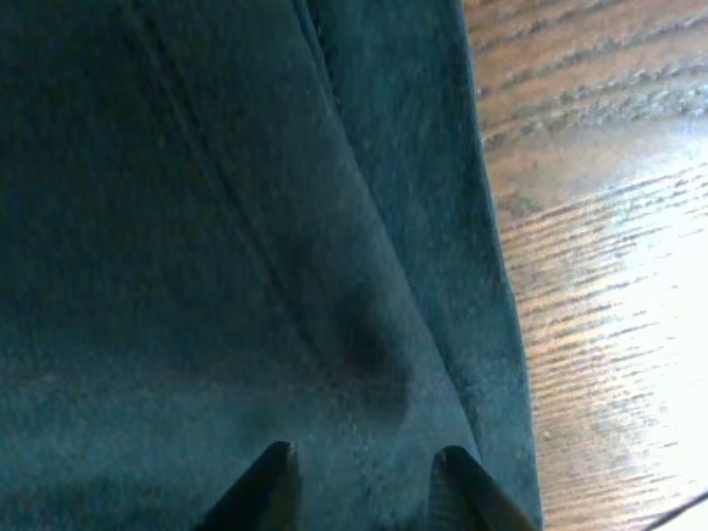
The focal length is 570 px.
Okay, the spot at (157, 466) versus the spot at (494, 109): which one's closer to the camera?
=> The spot at (494, 109).
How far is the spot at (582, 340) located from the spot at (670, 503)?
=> 0.045 meters.
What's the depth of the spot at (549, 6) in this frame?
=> 0.083 meters.
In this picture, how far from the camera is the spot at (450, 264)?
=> 0.096 meters.
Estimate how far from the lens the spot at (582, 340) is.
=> 0.104 meters.
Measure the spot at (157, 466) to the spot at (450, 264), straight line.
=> 0.075 meters.
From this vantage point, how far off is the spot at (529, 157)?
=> 0.092 meters.
